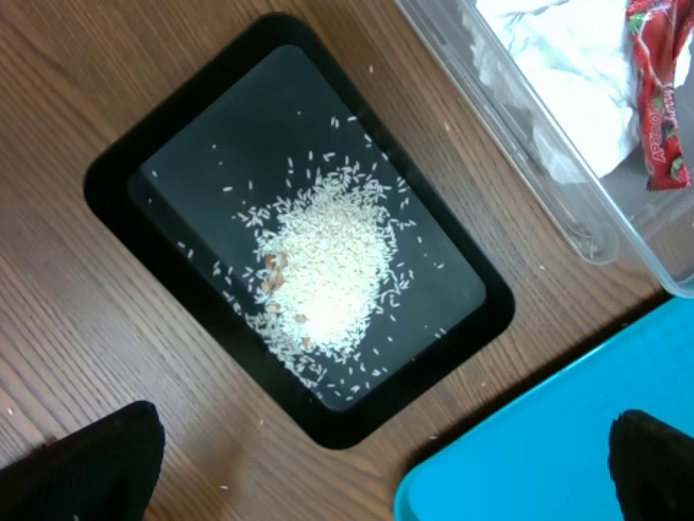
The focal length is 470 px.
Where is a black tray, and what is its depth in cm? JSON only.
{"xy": [245, 120], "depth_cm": 34.2}
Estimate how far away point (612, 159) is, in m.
0.347
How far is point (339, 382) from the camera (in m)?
0.390
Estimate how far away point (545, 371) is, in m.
0.403
